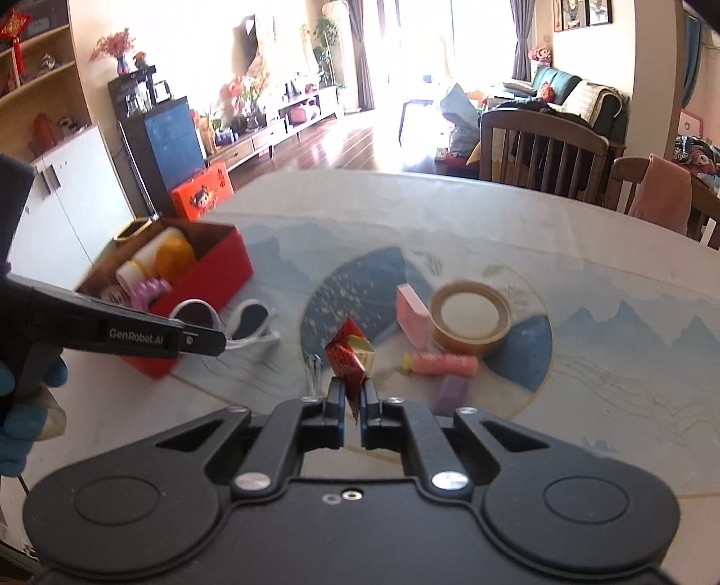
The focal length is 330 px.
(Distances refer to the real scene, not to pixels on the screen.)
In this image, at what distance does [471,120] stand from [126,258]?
91.87 inches

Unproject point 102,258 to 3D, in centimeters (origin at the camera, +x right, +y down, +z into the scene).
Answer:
(-150.7, -29.6, 159.2)

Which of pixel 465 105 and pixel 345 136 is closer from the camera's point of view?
pixel 465 105

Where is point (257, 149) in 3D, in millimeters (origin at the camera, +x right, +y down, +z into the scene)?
(-863, -1433, 2714)

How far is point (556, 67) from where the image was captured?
8.670 ft

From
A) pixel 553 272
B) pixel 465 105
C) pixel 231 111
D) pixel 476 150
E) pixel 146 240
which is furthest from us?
pixel 231 111

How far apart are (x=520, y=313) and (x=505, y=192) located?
279mm

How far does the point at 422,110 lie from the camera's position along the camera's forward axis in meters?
3.039

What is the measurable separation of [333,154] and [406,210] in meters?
2.822

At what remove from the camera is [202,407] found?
0.263m

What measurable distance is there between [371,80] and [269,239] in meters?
4.677

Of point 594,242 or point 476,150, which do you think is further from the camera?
point 476,150

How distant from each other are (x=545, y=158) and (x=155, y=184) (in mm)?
2233

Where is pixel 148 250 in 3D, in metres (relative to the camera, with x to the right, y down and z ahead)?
(-0.267, -0.075, 0.377)

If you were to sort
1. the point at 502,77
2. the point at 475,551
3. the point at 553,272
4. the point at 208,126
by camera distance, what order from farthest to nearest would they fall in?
the point at 502,77 > the point at 208,126 > the point at 553,272 > the point at 475,551

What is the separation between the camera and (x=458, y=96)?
1.965 meters

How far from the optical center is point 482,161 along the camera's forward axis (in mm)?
1040

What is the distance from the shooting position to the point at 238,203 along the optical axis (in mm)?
554

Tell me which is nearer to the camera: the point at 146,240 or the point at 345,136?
the point at 146,240

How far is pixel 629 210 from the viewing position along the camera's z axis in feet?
2.238

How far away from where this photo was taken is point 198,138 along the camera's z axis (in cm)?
203.2

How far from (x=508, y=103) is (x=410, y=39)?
2.940m

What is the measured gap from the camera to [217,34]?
210.1cm
